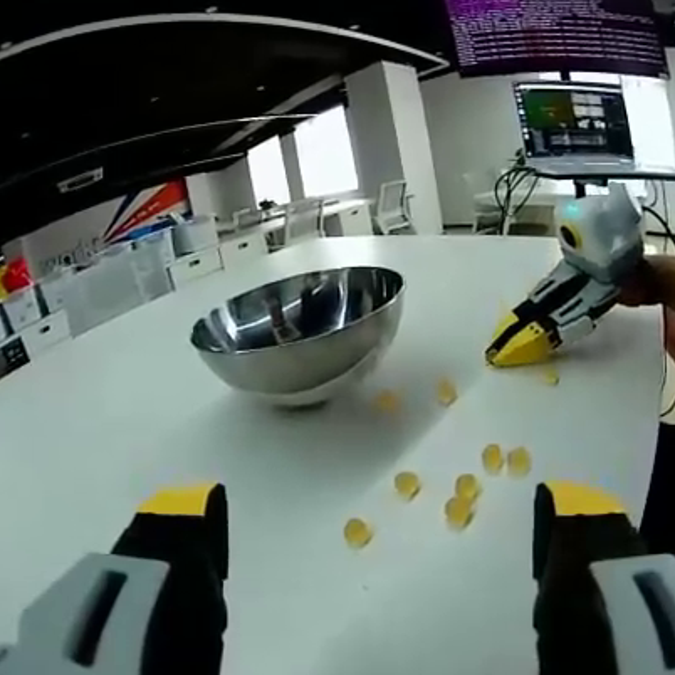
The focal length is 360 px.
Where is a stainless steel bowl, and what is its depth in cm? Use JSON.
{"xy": [264, 353], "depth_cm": 22.5}
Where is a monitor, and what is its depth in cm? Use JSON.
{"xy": [566, 120], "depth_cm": 74.9}
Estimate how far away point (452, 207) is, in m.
4.862
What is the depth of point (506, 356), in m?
0.308
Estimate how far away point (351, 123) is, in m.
4.242
